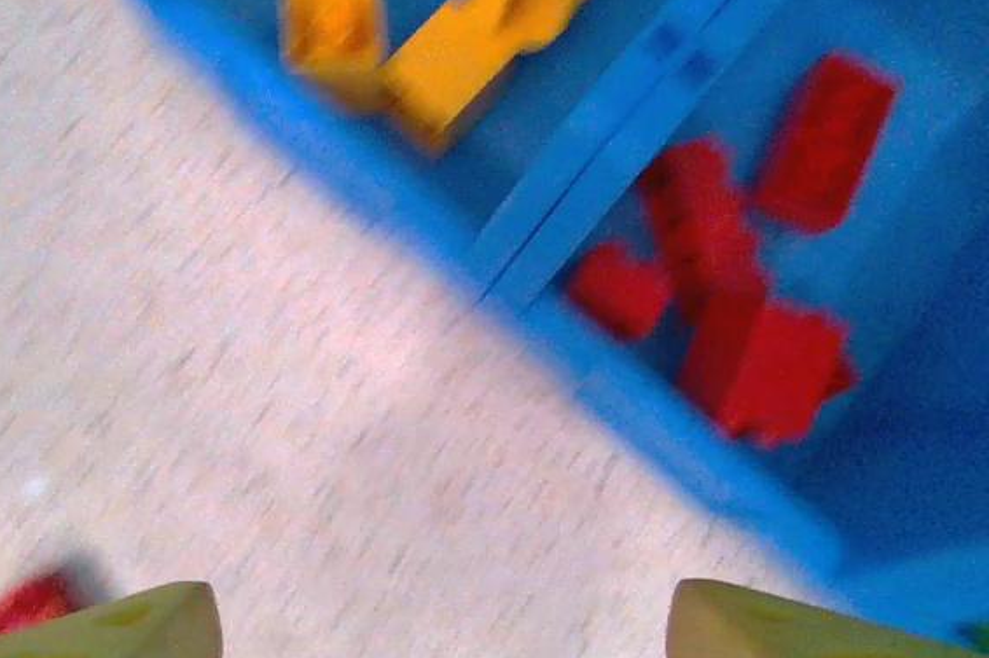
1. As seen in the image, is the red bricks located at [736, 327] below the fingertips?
no
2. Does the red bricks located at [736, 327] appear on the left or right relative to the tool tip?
right
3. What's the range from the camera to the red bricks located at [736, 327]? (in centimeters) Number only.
22.3
